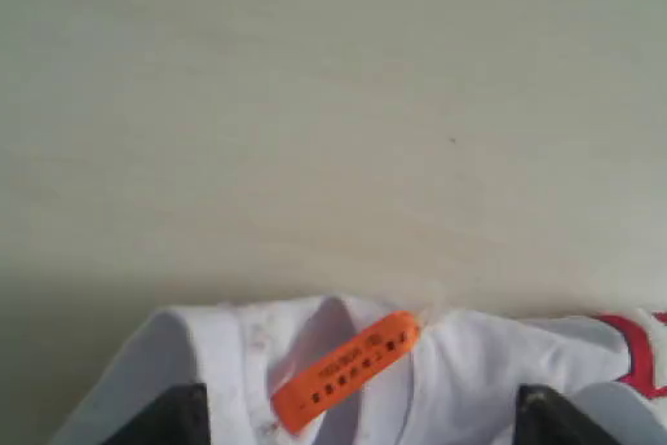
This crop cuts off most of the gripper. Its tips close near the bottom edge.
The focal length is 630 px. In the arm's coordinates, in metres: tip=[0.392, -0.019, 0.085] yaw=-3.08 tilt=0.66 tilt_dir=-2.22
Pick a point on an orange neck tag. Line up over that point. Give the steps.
Orange neck tag: pixel (343, 369)
Where the gripper would land: (220, 390)
Offset right in the picture ≈ 0.030 m
Offset up in the picture ≈ 0.008 m
Picture right, in the arm's axes = (cos(yaw), sin(yaw)) = (cos(-3.08), sin(-3.08)) = (-0.998, -0.062)
Picture up, in the arm's axes = (-sin(yaw), cos(yaw)) = (0.062, -0.998)
Move = offset right × picture right + offset up × picture up = 0.030 × (-0.998, -0.062) + 0.008 × (0.062, -0.998) = (-0.029, -0.010) m
New position = tip + move = (0.392, -0.019) + (-0.029, -0.010) = (0.363, -0.029) m
Length of the move = √((-0.029)² + (-0.010)²) = 0.031 m
Lined up to begin with (within 0.02 m)? 0.031 ≥ 0.02, so no
